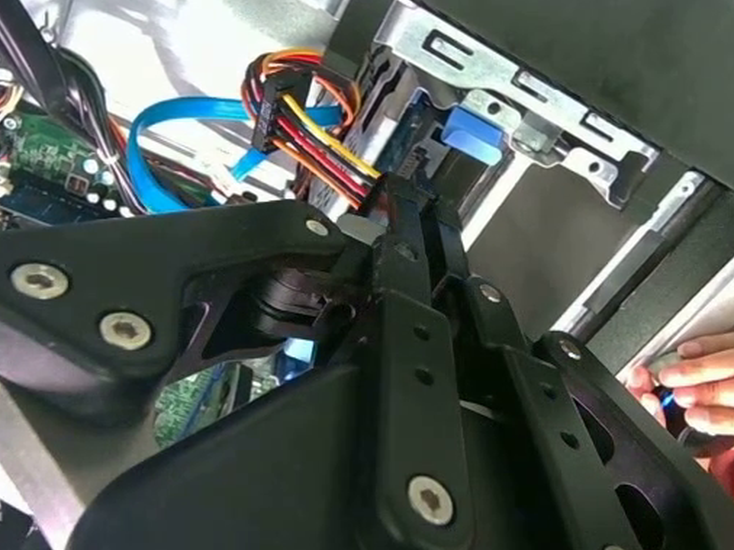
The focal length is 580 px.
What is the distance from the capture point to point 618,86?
0.136 m

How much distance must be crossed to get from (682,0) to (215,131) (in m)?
0.246

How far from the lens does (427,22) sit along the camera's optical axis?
0.429 feet

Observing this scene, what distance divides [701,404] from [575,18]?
0.350 metres

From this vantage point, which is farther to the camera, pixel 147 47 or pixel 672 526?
pixel 147 47

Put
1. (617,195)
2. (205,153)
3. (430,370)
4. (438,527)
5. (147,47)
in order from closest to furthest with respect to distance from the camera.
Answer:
1. (438,527)
2. (430,370)
3. (617,195)
4. (147,47)
5. (205,153)

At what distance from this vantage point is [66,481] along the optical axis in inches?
2.56

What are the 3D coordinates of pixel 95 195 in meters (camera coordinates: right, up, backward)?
(-0.146, 0.043, -0.307)

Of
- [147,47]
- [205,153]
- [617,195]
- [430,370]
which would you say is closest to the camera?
[430,370]

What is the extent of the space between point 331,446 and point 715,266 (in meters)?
0.143

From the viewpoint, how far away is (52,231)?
77mm

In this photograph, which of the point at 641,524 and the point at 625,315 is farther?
the point at 625,315

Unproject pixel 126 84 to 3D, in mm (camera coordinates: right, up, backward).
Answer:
(-128, 101, -302)

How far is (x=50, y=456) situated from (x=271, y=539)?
0.090 ft

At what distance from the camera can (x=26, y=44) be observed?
173mm

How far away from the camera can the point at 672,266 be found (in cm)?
16.6

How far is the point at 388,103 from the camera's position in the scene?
178 mm

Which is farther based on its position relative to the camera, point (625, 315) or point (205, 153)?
point (205, 153)

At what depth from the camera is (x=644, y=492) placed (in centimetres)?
9.6

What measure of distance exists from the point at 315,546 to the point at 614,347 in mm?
146

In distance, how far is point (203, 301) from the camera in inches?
3.56

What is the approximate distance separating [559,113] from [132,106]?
0.246 meters

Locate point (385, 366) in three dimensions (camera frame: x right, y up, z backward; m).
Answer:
(0.003, -0.013, -0.081)
